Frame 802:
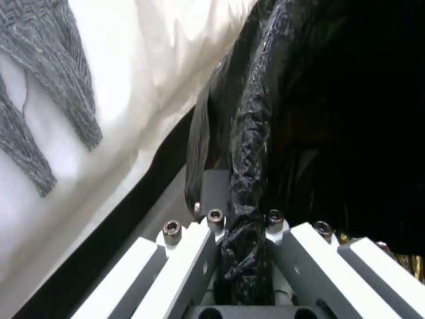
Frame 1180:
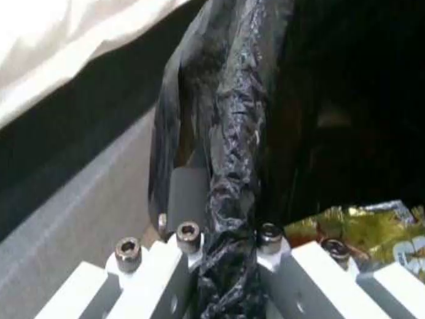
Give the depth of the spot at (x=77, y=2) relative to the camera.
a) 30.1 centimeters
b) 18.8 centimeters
a
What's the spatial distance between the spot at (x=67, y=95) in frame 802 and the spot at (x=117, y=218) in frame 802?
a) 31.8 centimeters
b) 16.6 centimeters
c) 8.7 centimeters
b
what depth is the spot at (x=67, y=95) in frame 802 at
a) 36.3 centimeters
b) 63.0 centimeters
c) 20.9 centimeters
c
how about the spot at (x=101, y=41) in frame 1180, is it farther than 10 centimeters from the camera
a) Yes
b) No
a
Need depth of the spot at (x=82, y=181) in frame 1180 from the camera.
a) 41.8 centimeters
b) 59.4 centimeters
a
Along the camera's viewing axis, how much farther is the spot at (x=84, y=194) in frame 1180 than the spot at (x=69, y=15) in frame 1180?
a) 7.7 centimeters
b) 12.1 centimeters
b
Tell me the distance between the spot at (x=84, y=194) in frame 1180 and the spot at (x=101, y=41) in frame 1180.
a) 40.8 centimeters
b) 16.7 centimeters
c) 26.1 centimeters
b
